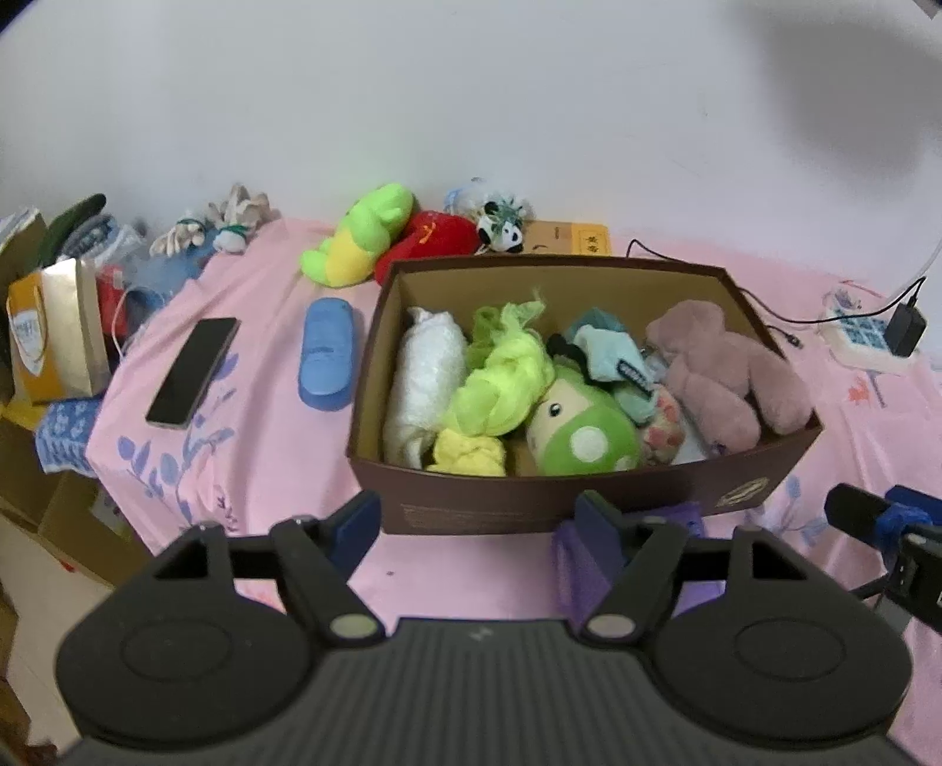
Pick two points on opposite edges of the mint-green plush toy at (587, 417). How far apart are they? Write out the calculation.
True size ≈ 7.0 cm
Opposite edges: (529, 421), (625, 415)
Apparent size = √((625 - 529)² + (421 - 415)²) = 96 px
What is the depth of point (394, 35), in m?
0.42
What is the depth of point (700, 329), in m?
0.33
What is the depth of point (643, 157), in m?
0.52
